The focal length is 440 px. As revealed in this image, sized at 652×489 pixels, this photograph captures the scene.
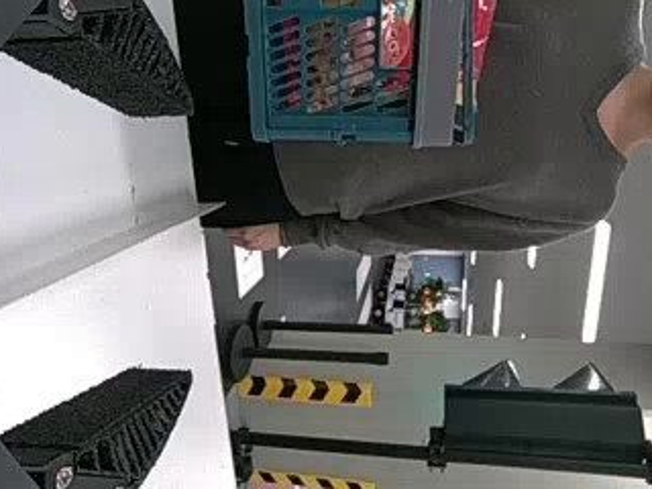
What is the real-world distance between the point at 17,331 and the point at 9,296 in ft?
0.144

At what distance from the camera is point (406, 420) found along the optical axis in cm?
250.8

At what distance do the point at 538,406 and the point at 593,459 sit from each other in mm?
249

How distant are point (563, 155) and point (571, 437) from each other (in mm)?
1385

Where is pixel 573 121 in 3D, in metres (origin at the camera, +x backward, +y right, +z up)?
(-0.601, 0.352, 0.176)

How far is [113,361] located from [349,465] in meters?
2.504

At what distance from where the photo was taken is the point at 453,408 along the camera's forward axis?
5.551 feet

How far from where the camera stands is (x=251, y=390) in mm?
2650

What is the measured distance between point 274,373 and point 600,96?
2.459 m

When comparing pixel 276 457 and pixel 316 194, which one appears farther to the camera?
pixel 276 457

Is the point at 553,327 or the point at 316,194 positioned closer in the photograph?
the point at 316,194

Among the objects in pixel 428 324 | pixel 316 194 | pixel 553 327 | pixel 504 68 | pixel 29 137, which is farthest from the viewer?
pixel 428 324

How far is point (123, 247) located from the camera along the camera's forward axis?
1.483ft

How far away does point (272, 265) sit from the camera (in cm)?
321.9

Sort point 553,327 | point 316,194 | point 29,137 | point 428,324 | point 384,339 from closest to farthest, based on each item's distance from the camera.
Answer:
point 29,137 < point 316,194 < point 384,339 < point 553,327 < point 428,324

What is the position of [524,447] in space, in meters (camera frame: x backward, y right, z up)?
(-1.609, 0.750, -0.766)

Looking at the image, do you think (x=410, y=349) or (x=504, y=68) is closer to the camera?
(x=504, y=68)

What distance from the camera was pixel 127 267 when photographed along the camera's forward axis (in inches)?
19.78

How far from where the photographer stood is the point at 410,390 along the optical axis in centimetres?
249.6

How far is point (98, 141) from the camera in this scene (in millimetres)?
465

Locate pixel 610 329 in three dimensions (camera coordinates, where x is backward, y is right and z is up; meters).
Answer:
(-3.589, 2.427, -0.724)

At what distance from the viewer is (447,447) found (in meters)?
1.637

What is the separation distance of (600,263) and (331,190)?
3970 mm
